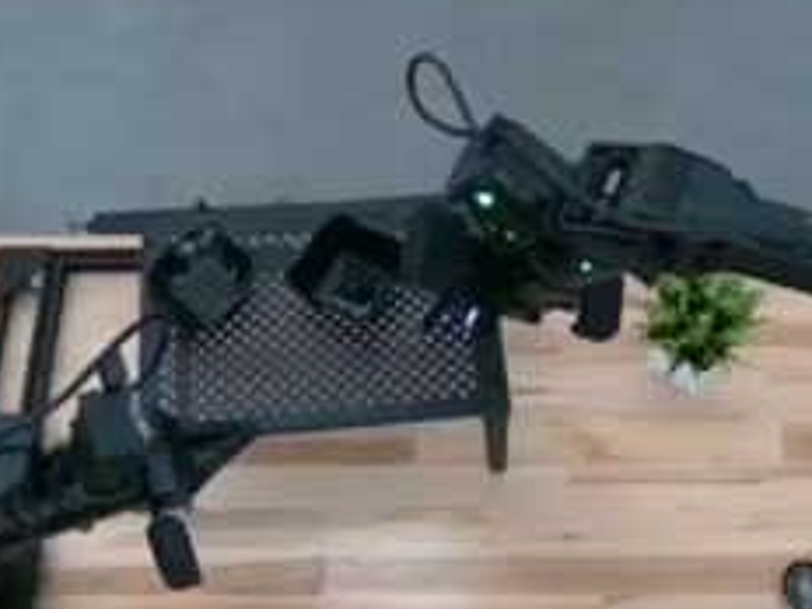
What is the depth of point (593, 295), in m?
0.879
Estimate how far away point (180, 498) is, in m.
0.817
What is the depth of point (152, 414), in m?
0.830
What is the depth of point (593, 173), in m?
0.731
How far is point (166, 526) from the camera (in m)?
0.782
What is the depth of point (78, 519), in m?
0.801
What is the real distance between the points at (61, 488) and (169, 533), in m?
0.085
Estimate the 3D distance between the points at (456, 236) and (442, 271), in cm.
3.1
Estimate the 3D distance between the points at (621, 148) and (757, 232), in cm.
11.1
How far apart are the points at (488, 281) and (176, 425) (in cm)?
25.7
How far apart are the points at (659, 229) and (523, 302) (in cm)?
17.3
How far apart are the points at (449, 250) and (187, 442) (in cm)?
24.4
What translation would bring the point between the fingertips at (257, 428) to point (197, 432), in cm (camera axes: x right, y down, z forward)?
-4.1, 0.2, -2.1
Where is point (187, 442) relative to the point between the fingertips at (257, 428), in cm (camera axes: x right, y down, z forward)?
-5.1, 1.0, -1.1
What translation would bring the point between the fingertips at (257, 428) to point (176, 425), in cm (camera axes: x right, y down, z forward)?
-5.5, -0.3, -2.8
